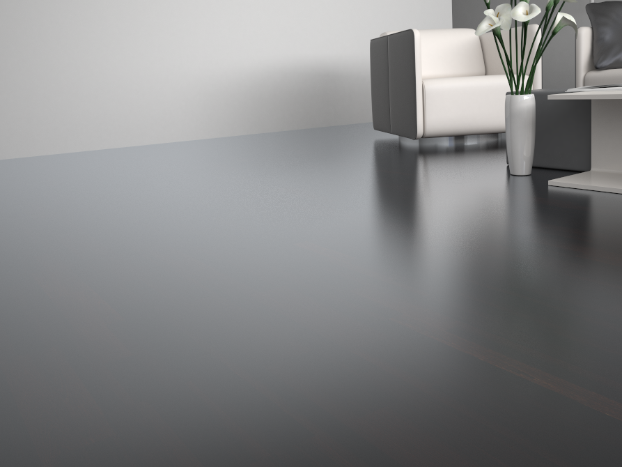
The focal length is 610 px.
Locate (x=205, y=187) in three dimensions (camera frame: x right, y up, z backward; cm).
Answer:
(-43, 19, -246)

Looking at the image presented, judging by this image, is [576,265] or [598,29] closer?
[576,265]

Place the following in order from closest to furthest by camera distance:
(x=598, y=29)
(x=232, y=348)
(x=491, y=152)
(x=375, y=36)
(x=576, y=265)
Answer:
(x=232, y=348) → (x=576, y=265) → (x=491, y=152) → (x=598, y=29) → (x=375, y=36)

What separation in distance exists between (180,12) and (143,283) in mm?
3542

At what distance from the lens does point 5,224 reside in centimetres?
195

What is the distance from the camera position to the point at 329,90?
5.22 metres

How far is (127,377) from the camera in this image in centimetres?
90

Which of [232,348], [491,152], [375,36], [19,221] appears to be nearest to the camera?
[232,348]

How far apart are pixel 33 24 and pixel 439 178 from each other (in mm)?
2919

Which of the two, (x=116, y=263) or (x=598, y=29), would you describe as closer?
(x=116, y=263)

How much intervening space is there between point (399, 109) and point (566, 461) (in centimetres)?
305

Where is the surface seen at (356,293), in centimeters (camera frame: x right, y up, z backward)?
(9, -11, -119)

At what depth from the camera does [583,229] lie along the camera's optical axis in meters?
1.56

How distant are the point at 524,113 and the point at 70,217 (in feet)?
5.47

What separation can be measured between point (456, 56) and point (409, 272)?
9.69 ft

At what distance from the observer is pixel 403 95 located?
3.46 metres

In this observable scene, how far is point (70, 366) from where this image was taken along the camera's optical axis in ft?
3.09

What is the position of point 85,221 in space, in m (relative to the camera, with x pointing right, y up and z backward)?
(-0.71, 0.04, -1.93)

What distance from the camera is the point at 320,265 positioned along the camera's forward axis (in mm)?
1374

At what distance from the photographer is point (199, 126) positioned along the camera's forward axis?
4594 mm

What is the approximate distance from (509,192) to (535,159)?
556mm

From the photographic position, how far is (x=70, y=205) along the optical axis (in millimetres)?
2211
